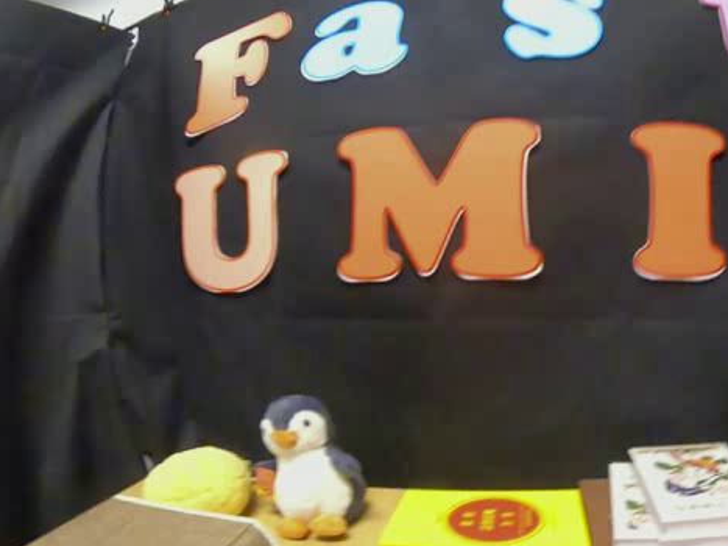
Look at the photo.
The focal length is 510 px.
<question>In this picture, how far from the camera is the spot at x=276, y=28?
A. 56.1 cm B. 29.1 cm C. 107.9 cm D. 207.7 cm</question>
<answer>C</answer>
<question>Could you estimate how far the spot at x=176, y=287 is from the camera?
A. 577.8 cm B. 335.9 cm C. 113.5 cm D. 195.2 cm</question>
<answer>C</answer>
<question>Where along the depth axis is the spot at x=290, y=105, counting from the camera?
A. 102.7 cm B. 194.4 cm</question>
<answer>A</answer>
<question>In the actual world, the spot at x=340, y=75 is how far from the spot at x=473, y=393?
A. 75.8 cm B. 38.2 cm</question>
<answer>A</answer>
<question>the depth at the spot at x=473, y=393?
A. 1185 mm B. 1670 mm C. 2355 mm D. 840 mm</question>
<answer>D</answer>
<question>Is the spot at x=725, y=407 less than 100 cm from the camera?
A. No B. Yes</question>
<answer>B</answer>
